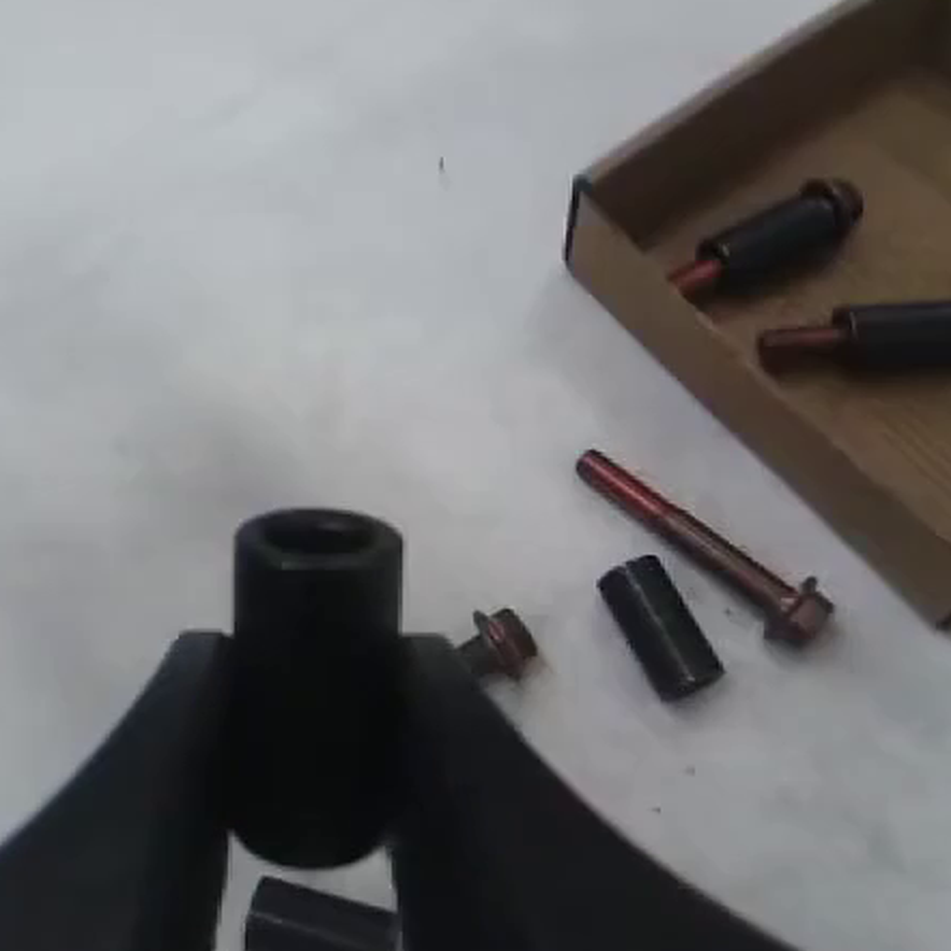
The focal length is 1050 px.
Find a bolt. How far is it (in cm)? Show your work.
Position in the image: (797, 612)
Endpoints: (632, 473), (819, 632)
Span in pixels = sqrt((819 - 632)^2 + (632 - 473)^2) = 245 px
Actual span ≈ 6.3 cm
Depth = focal length * actual span / span in pixels = 1050 * 6.3 / 245 = 27.0 cm
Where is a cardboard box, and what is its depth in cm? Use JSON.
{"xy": [883, 95], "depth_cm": 35.3}
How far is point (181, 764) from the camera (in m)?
0.087
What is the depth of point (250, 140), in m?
0.372
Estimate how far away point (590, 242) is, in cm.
31.4
